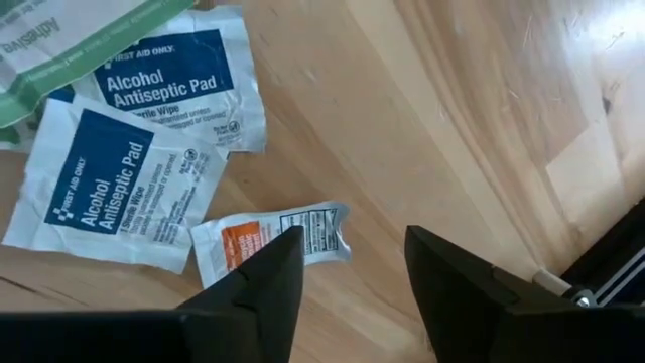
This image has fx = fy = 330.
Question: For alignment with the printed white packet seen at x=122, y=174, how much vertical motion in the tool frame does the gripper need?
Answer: Up: 23 millimeters.

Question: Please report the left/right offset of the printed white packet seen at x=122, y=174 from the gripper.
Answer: Left: 73 millimeters.

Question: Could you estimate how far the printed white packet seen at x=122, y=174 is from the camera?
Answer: 99 millimeters.

